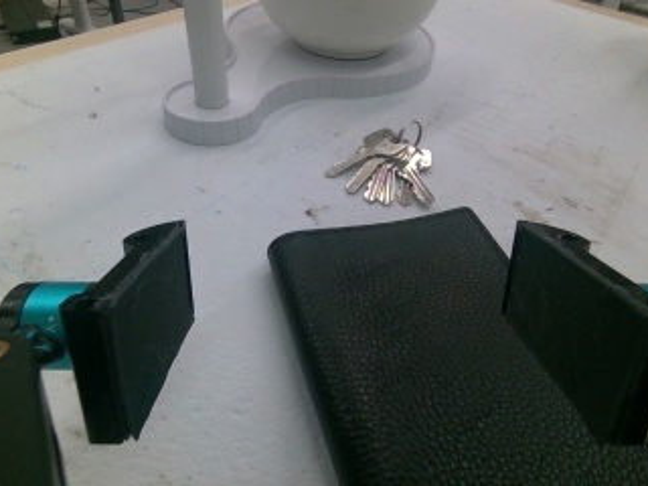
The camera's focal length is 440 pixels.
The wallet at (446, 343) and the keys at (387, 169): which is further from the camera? The keys.
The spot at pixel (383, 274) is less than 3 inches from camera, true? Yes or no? No.
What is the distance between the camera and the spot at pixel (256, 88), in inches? 11.0 inches.
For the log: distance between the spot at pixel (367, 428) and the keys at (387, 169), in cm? 15.9 centimeters.
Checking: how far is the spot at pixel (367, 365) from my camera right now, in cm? 14.1 centimeters.
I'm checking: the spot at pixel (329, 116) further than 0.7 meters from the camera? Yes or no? No.
